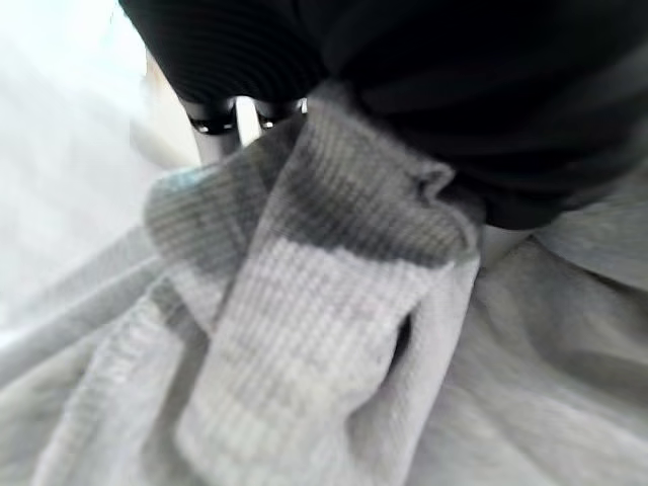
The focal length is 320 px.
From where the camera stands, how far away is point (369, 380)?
0.234 ft

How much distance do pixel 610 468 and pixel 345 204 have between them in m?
0.108

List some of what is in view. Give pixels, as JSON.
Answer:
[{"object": "ribbed cuff", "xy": [334, 334]}]

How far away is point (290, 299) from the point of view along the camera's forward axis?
69 mm

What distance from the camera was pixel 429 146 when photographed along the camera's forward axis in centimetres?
6.0

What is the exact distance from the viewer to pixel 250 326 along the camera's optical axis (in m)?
0.076

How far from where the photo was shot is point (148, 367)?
0.274 feet

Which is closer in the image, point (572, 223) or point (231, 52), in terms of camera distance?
point (231, 52)

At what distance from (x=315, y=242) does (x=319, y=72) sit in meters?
0.037

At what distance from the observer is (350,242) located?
0.234 feet

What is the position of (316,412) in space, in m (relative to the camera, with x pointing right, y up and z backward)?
(-0.003, -0.034, -0.072)

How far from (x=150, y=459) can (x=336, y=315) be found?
0.058m

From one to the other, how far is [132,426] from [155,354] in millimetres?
18

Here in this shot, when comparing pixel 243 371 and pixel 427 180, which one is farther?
pixel 243 371

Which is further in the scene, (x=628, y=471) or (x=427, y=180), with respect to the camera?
(x=628, y=471)

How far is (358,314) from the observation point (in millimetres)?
69

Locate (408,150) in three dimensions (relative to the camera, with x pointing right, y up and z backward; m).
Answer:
(0.015, 0.022, -0.062)

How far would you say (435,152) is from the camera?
0.202ft
